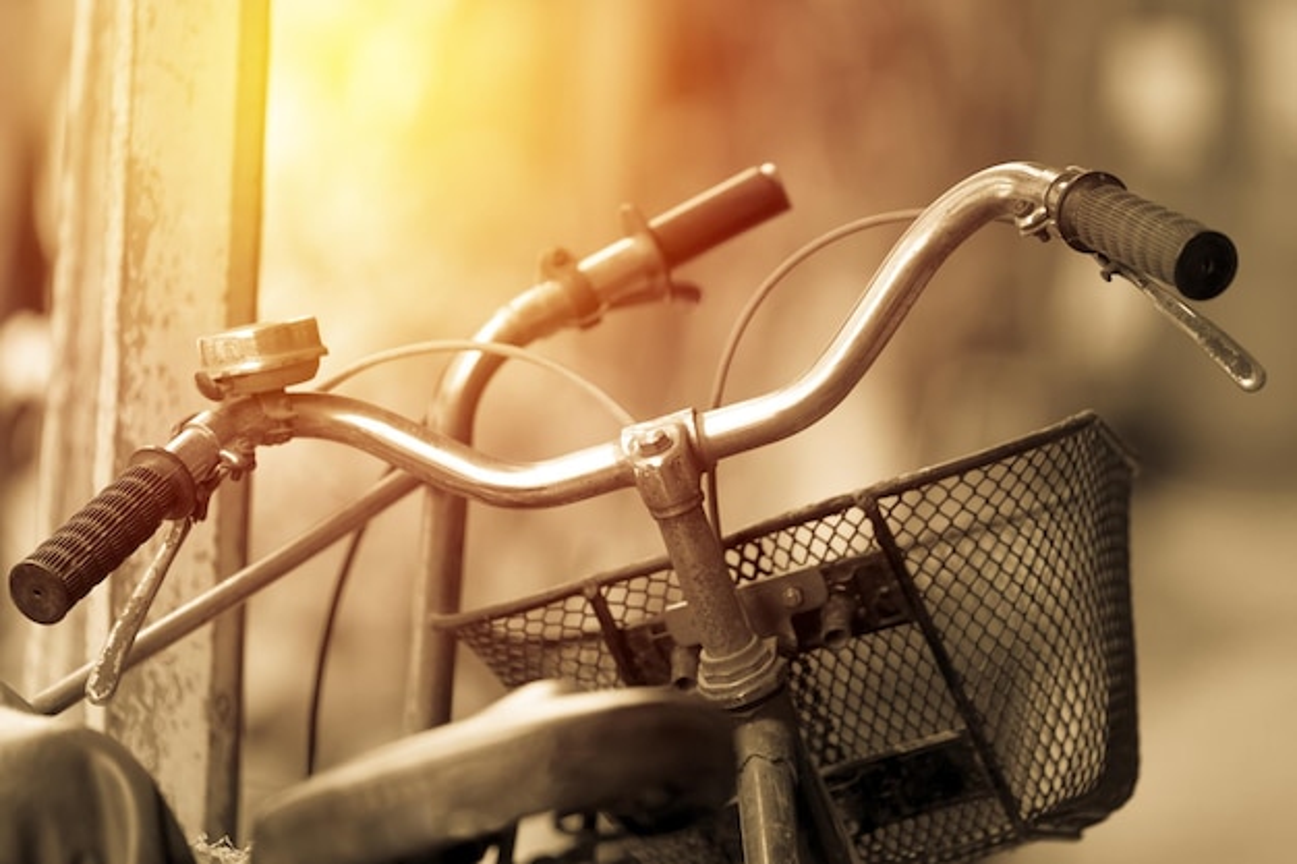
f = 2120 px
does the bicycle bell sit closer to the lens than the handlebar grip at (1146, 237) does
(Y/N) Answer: N
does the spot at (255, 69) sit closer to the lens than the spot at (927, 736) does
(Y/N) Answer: N
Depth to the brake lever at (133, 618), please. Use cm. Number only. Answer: 100.0
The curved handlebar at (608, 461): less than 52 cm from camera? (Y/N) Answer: N
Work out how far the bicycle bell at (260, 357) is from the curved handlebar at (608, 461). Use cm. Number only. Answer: 18.7
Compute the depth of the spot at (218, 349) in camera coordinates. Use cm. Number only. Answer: 105.2
